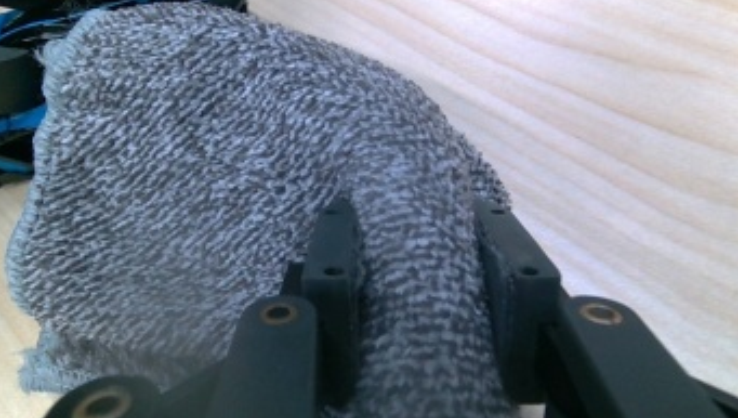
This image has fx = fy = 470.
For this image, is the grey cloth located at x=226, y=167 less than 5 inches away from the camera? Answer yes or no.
Yes.

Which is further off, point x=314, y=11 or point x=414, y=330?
Point x=314, y=11.

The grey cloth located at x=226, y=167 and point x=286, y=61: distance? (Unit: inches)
Approx. 1.0 inches.

